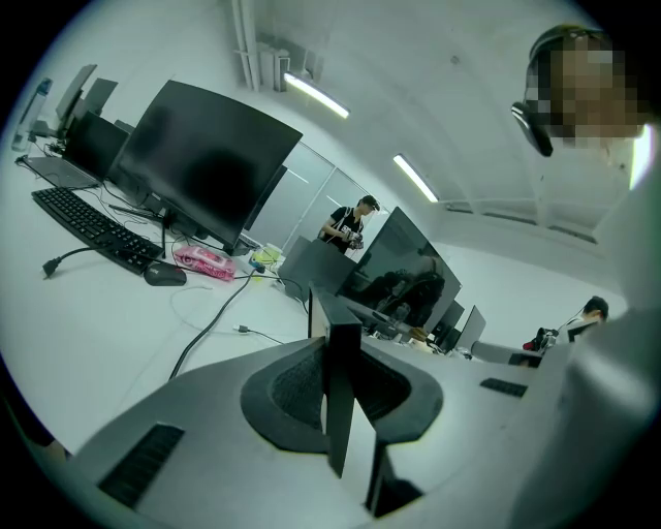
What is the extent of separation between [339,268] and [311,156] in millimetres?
2856

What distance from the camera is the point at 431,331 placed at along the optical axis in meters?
0.704

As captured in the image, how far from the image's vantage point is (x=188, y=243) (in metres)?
0.411

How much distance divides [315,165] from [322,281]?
280.6 centimetres

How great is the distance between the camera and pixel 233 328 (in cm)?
27.3

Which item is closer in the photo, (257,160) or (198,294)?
(198,294)

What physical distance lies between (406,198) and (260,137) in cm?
371.5

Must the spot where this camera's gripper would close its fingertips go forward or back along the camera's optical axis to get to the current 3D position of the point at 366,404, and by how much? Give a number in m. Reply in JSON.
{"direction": "back", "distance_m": 0.029}

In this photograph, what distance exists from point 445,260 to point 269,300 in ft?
12.475

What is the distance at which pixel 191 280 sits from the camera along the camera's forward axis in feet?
0.972

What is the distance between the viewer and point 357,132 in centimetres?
261.3

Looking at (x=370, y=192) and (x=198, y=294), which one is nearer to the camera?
(x=198, y=294)

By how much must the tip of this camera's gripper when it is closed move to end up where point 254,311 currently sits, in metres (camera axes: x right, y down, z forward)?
(-0.214, 0.075, 0.262)

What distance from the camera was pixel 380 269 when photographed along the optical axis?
0.485m

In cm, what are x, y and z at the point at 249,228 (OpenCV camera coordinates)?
(-41.5, -16.6, 70.4)

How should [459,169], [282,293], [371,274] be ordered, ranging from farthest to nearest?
[459,169], [282,293], [371,274]

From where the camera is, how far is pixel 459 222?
10.585ft

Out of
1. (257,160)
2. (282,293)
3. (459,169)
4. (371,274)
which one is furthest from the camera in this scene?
(459,169)

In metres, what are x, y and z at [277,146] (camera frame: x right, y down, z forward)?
(-0.143, -0.296, 0.328)

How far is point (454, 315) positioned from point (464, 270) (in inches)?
83.34

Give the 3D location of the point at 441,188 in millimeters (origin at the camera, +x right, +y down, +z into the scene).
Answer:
(2510, -1722, 2994)

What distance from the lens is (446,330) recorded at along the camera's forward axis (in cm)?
102.8

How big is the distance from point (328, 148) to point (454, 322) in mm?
3365

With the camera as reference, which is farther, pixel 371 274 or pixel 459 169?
pixel 459 169

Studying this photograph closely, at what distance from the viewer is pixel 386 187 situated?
10.185 feet

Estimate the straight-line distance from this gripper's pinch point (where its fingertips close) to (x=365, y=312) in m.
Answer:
0.443

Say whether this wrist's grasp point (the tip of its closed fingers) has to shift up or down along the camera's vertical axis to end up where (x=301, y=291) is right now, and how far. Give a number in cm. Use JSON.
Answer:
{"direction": "down", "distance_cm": 5.8}
